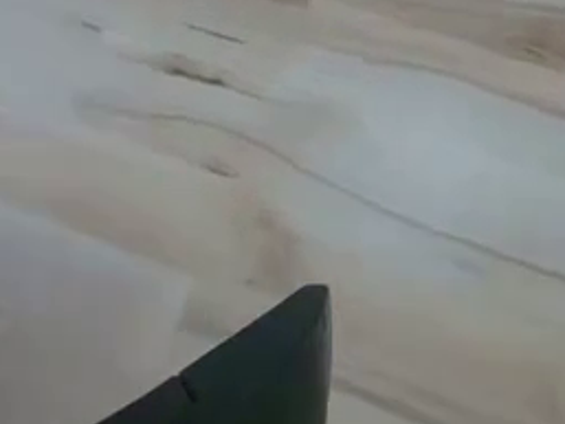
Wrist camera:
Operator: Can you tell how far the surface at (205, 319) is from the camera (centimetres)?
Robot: 30.2
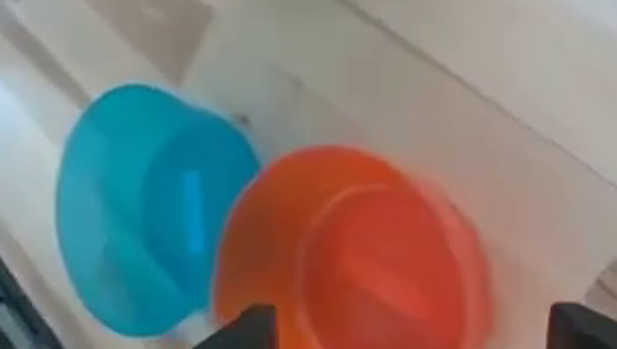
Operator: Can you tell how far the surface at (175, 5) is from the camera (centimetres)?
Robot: 37.9
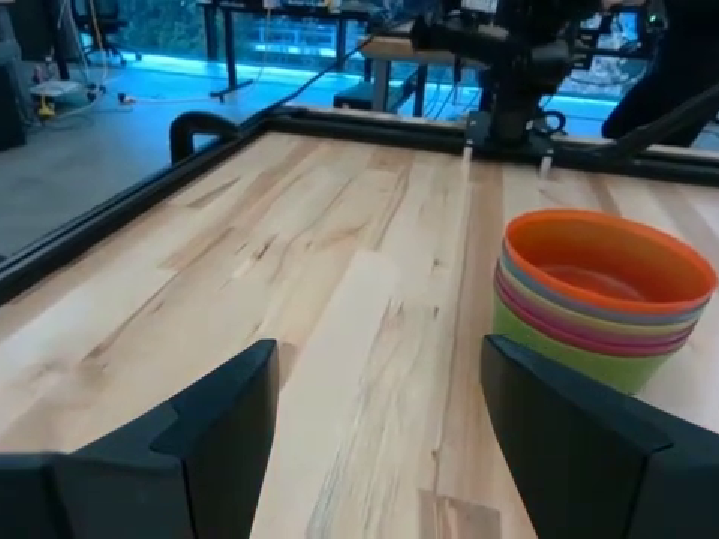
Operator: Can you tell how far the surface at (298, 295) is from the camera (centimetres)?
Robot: 38.5
